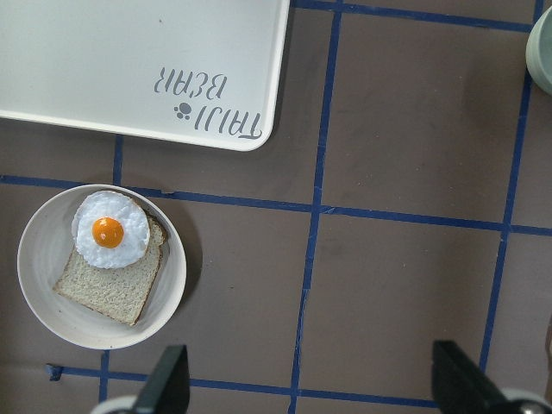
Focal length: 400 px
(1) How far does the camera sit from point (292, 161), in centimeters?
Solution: ~48.4 cm
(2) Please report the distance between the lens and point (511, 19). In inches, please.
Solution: ~18.4 in
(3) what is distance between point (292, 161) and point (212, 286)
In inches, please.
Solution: ~7.3 in
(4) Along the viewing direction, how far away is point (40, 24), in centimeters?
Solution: ~46.5 cm
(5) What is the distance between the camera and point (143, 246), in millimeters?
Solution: ~467 mm
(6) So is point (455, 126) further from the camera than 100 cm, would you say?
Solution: nope
